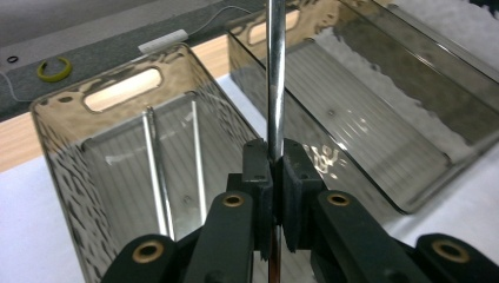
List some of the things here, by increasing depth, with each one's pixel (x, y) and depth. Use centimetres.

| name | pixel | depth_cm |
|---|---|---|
| transparent brown plastic basket | [98, 162] | 28.0 |
| transparent brown plastic basket | [384, 111] | 32.6 |
| yellow-green tape roll | [67, 70] | 122.7 |

